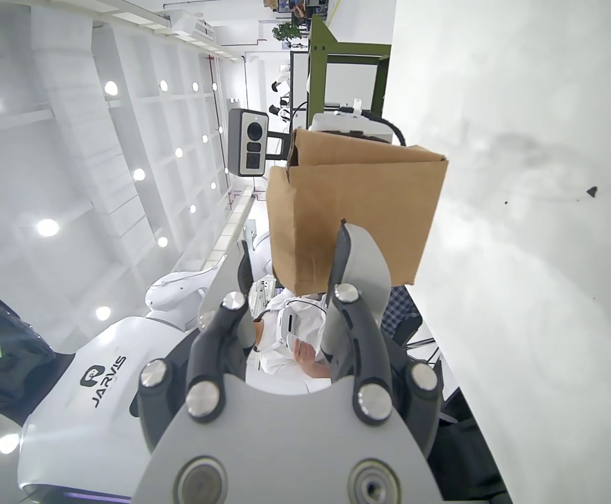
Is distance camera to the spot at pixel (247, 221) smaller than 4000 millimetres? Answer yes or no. no
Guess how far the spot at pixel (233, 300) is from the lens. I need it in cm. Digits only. 8.7
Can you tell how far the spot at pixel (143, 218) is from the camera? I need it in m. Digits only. 4.212
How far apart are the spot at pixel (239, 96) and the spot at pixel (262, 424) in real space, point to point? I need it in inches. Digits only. 296.3
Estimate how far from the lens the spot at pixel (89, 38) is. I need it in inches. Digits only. 120.0
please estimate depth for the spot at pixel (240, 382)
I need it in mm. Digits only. 61
